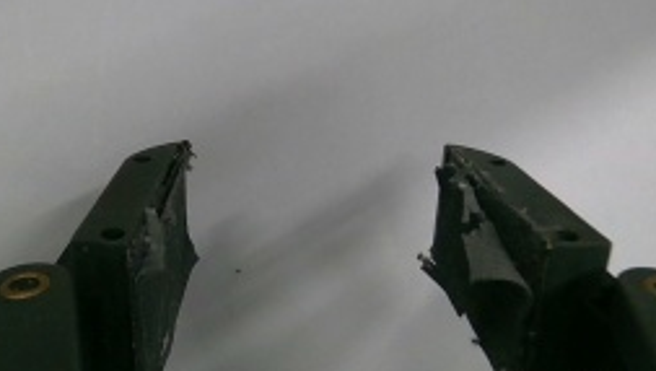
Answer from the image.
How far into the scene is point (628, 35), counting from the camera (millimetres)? The camera is 172 mm from point (628, 35).
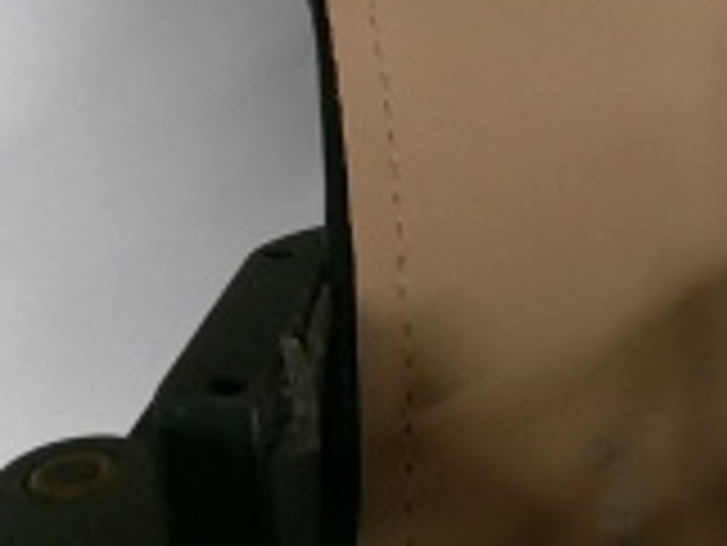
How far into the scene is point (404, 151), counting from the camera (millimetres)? The camera is 90 mm from point (404, 151).
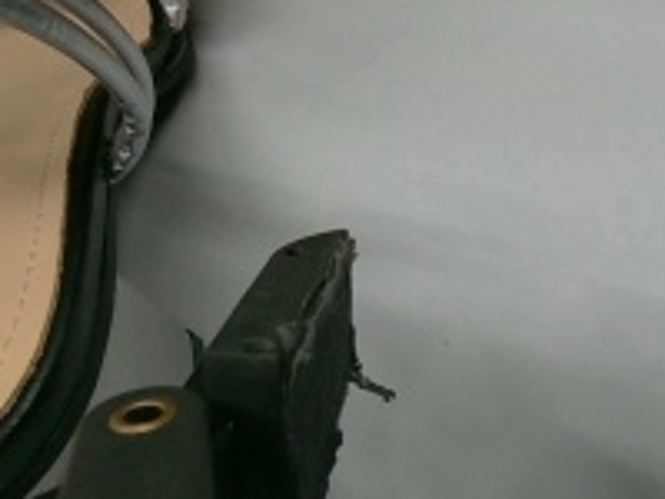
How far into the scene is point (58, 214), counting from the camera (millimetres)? The camera is 117 mm from point (58, 214).
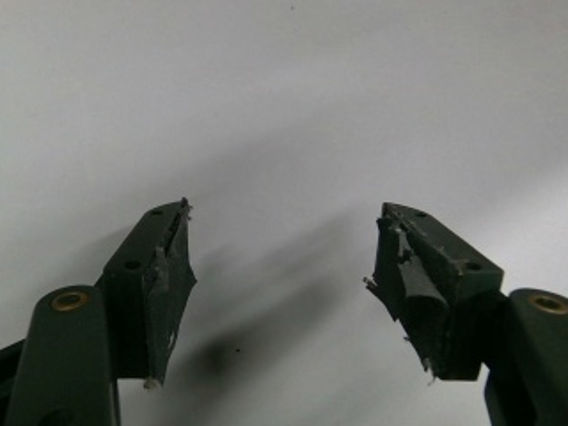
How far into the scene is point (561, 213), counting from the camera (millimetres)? The camera is 161 mm from point (561, 213).
